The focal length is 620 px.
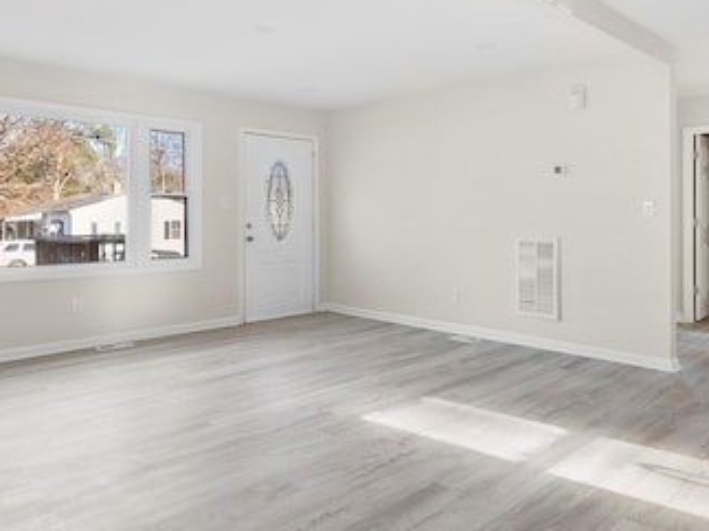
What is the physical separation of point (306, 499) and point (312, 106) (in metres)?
5.47

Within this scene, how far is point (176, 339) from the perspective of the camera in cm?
643

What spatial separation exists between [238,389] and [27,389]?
1490 millimetres

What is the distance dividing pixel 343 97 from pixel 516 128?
2.12 meters

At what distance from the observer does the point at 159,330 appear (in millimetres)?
6560

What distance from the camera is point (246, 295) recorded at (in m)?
7.29

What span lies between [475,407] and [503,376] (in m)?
0.80

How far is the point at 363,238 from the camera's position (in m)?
7.50

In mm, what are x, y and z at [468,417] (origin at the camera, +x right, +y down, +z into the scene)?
(718, 921, 3843)

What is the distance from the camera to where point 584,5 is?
11.6 feet

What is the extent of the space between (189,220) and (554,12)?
460 cm

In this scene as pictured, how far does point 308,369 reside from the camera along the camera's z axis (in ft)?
16.7

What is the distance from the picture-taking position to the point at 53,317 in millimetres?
5917

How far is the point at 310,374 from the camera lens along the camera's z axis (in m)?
4.95

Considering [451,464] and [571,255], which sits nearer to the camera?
[451,464]

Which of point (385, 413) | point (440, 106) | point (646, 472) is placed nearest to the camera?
point (646, 472)

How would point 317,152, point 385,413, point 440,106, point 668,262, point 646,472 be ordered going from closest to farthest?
point 646,472 → point 385,413 → point 668,262 → point 440,106 → point 317,152

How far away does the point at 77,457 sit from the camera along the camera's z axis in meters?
3.44

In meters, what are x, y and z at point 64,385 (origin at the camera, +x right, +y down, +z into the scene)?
(-2.06, 0.84, 4.83)

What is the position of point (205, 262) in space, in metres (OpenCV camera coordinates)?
(-1.57, -0.07, 6.90)

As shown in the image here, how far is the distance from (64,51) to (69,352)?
2.62 meters

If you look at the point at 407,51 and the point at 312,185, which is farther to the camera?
the point at 312,185
